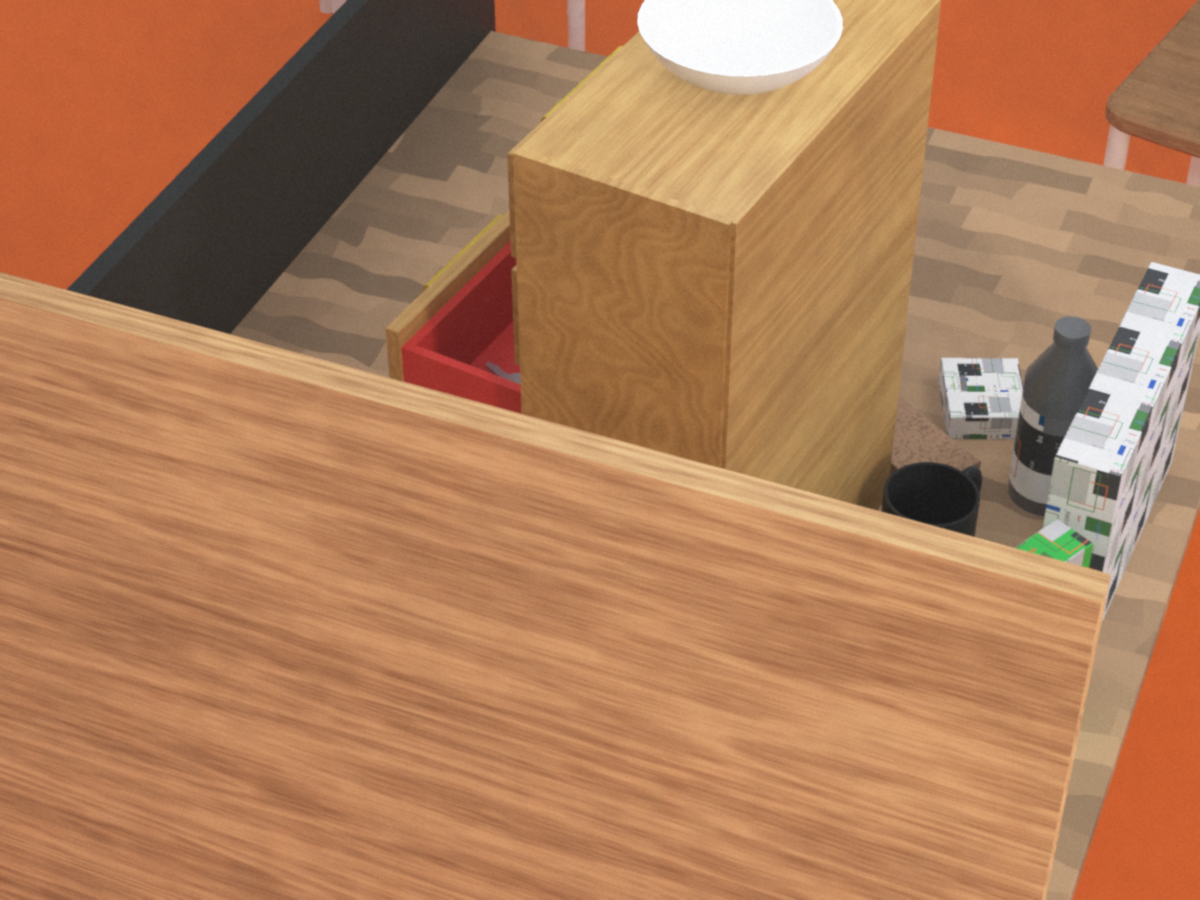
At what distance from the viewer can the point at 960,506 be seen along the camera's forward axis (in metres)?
1.954

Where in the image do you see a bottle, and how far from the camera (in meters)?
(1049, 411), 1.937 meters

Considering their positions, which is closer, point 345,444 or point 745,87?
point 345,444

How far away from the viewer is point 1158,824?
2696 mm

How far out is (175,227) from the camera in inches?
80.92

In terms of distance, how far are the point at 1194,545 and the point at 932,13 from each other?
1.528 m

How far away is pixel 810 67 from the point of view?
157.0cm

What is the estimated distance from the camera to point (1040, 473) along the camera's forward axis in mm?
1983

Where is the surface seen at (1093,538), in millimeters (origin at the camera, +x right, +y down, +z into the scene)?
(385, 69, 1792)

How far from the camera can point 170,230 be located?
80.64 inches

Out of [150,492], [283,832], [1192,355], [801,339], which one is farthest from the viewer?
[1192,355]

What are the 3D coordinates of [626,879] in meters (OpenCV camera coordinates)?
(0.016, 0.259, 1.387)

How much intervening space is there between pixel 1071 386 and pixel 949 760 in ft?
2.548

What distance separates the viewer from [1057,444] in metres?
1.957

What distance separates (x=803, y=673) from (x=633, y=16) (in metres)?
2.989

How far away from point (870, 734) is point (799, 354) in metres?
0.518

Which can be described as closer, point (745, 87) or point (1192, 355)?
point (745, 87)

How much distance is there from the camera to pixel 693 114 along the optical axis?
1585 millimetres
